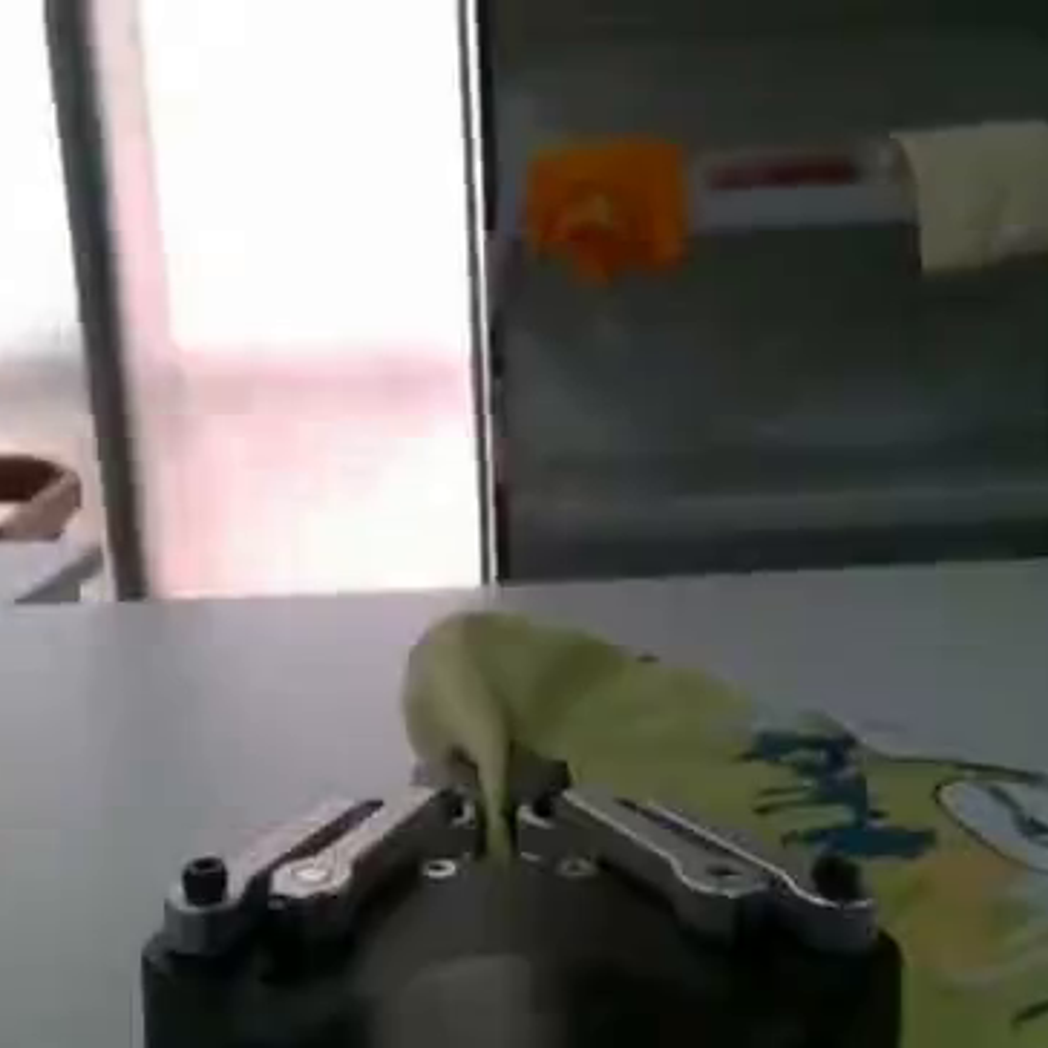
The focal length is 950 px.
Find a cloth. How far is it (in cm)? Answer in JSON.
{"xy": [994, 174], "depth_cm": 108.2}
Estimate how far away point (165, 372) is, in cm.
177.1
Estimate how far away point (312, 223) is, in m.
1.686
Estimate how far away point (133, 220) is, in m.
1.719
